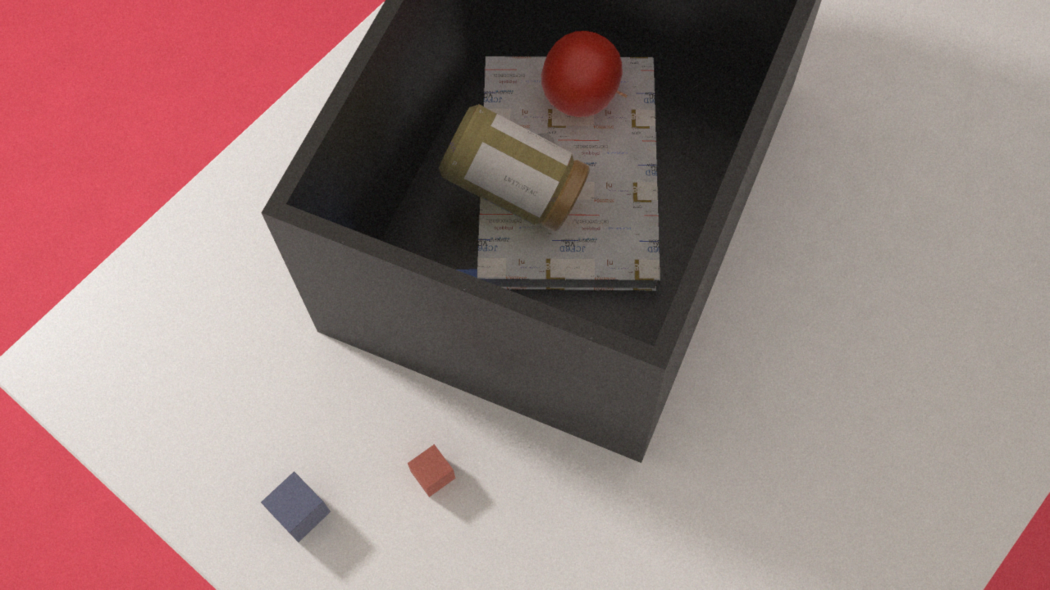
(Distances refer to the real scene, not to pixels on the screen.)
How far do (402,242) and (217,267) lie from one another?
0.165 meters

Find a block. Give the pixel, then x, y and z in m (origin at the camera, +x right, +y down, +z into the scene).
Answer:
[431,470], at (-0.074, 0.141, 0.947)

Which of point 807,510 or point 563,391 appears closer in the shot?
point 563,391

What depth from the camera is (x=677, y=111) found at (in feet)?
3.631

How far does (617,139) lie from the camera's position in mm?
1069

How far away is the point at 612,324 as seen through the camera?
3.348ft

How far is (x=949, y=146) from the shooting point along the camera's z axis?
1090mm

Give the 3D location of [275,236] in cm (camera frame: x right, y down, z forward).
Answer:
(-18.0, -4.2, 85.6)

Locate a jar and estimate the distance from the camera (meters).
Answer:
(513, 168), 0.971 meters

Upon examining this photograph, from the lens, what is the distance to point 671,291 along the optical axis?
1.032m

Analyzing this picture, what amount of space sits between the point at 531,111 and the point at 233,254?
0.298 metres

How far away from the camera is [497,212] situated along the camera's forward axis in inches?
40.97

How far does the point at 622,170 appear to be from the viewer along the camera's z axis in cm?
105.5

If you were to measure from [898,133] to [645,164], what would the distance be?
0.243 m

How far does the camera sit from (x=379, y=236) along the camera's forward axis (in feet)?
3.443

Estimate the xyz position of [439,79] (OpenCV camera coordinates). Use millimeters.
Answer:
(-76, -190, 1048)

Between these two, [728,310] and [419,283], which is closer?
[419,283]

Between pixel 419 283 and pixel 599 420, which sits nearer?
pixel 419 283

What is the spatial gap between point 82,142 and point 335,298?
1.160 m
